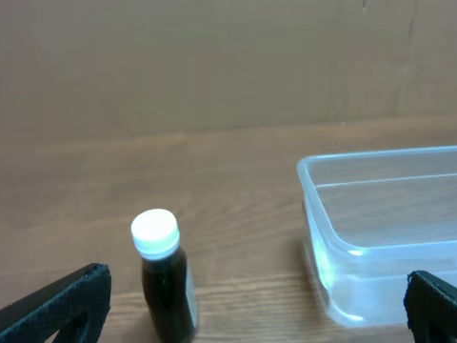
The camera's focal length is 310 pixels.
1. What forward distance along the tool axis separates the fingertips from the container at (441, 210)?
246 millimetres
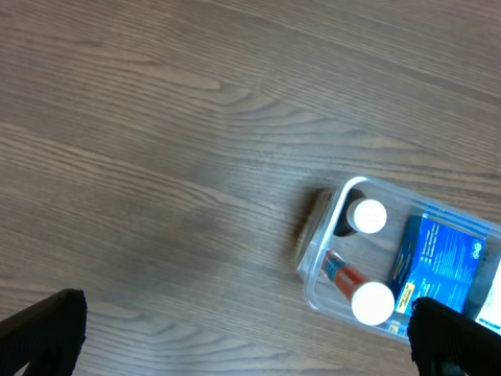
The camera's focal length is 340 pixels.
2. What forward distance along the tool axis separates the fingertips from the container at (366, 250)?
266 millimetres
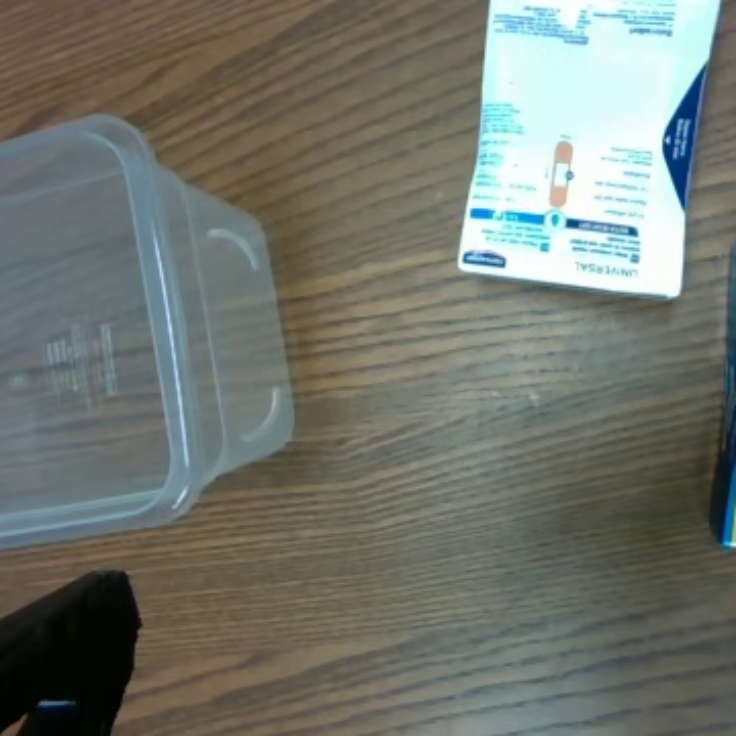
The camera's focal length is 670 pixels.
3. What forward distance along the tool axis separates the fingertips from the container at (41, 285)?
248 millimetres
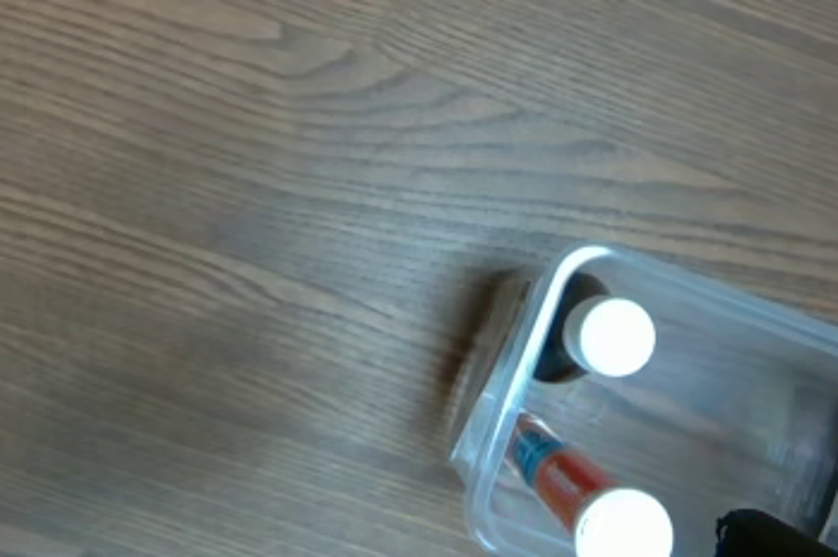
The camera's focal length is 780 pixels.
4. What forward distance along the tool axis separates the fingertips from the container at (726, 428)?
266 millimetres
